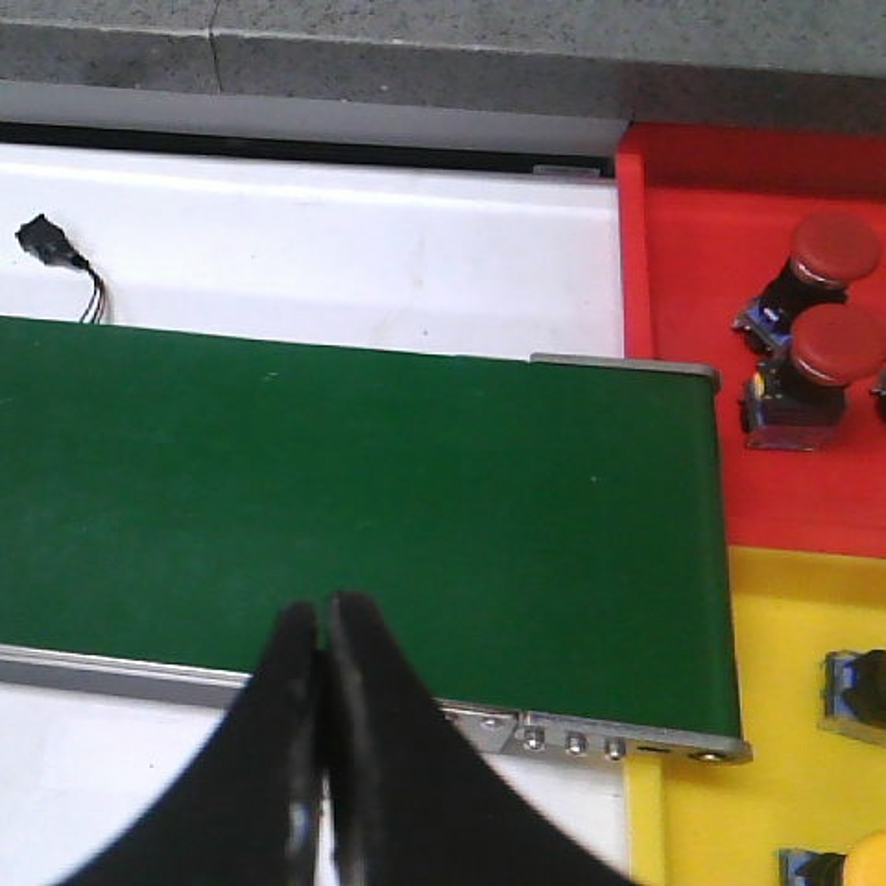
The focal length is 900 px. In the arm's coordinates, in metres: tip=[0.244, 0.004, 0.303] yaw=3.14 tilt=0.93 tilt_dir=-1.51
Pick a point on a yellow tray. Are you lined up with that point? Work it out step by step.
Yellow tray: at (707, 826)
Spot straight below the gripper: (402, 874)
Error right in the image ≈ 0.119 m
Error up in the image ≈ 0.018 m
Image right, in the arm's axes = (cos(yaw), sin(yaw)) = (cos(3.14), sin(3.14)) = (-1.000, 0.002)
Image up, in the arm's axes = (-sin(yaw), cos(yaw)) = (-0.002, -1.000)
Move = error right × image right + error up × image up = 0.119 × (-1.000, 0.002) + 0.018 × (-0.002, -1.000) = (-0.119, -0.018) m
Goal = tip + move = (0.244, 0.004) + (-0.119, -0.018) = (0.125, -0.014) m
Distance to move = √((-0.119)² + (-0.018)²) = 0.120 m
Lined up (within 0.02 m)? 0.120 ≥ 0.02, so no
